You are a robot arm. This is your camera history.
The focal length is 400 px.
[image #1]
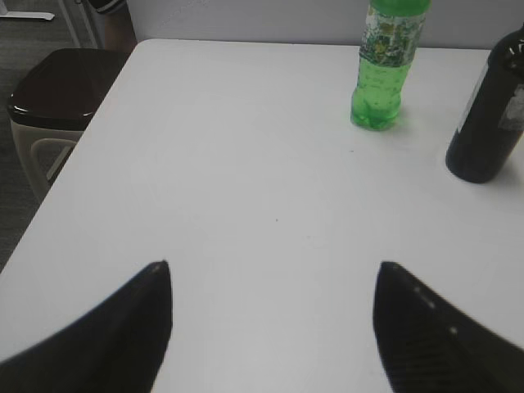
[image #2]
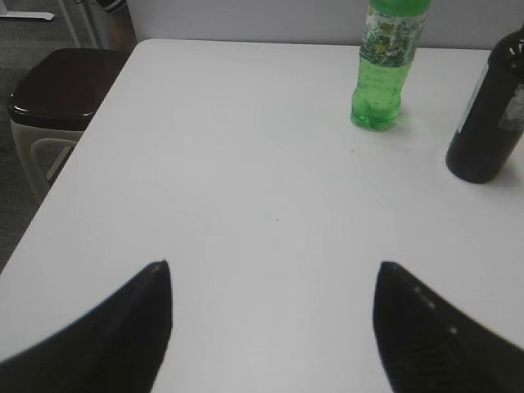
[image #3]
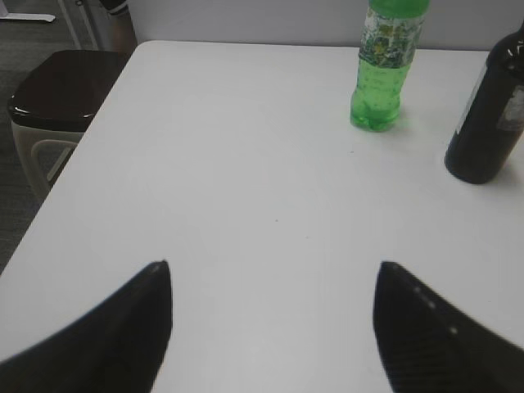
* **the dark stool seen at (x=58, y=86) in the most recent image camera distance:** 76.5 centimetres.
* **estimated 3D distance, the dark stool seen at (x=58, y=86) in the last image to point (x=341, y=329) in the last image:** 69.9 centimetres.
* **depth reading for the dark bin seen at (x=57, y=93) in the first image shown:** 74.2 centimetres.
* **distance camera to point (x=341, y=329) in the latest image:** 31.6 centimetres.
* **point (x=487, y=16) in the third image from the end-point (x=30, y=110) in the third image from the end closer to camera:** Point (x=487, y=16) in the third image from the end.
